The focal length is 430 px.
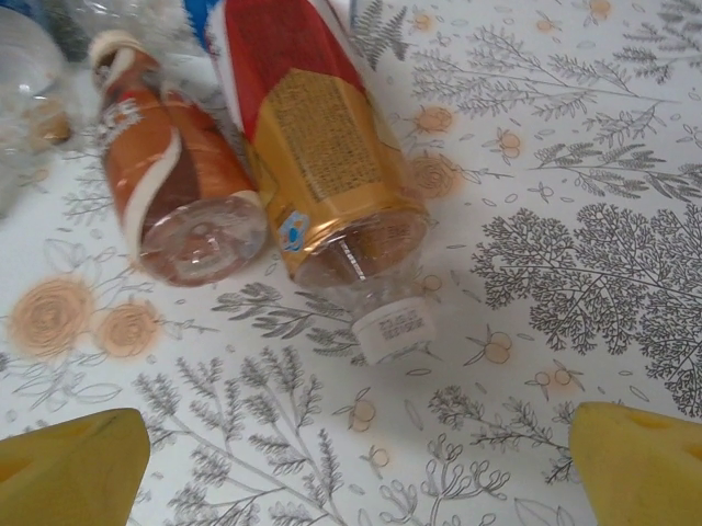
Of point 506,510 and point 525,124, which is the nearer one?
point 506,510

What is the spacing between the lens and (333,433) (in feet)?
0.611

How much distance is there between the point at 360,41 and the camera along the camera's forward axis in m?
0.275

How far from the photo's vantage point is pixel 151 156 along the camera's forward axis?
17.0 centimetres

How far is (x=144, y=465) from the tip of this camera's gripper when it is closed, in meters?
0.049

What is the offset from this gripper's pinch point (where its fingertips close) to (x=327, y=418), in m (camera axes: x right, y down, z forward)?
(-0.013, 0.033, 0.096)

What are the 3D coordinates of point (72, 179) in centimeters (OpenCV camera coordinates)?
(-16.0, -4.8, 24.2)

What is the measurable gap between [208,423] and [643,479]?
0.167 m

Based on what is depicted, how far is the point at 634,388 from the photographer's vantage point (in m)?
0.189

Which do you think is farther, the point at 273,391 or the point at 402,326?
the point at 273,391

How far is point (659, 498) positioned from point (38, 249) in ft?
0.891

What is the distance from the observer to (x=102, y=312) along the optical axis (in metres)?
0.211

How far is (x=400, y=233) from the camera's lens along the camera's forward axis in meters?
0.163

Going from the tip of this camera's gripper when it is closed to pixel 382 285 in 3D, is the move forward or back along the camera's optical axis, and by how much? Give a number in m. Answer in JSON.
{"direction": "forward", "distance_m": 0.077}

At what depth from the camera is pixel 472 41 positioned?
272 millimetres

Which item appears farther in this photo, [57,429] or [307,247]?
[307,247]

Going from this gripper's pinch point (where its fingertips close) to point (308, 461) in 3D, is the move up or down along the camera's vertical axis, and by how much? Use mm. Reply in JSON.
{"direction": "down", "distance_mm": 50}

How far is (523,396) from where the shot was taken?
18.9cm

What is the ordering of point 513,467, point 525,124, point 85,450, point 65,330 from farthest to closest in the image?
point 525,124
point 65,330
point 513,467
point 85,450

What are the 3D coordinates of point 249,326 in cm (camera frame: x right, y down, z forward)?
(-5.0, 3.0, 20.6)

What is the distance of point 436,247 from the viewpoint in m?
0.218

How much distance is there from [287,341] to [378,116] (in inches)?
4.32

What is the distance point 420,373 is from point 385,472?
0.045 meters

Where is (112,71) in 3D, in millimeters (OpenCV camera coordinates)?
(-126, -99, 220)

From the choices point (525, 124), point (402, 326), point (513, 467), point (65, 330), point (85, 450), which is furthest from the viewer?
point (525, 124)

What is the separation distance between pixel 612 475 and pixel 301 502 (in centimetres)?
13.3

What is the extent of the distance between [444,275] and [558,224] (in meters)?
0.067
